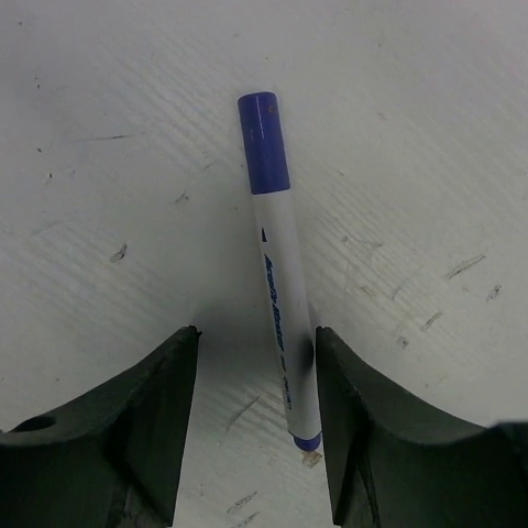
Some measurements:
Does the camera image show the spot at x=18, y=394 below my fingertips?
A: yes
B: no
A
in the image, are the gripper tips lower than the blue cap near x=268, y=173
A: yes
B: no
A
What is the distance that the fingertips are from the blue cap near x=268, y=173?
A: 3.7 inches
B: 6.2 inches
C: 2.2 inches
C
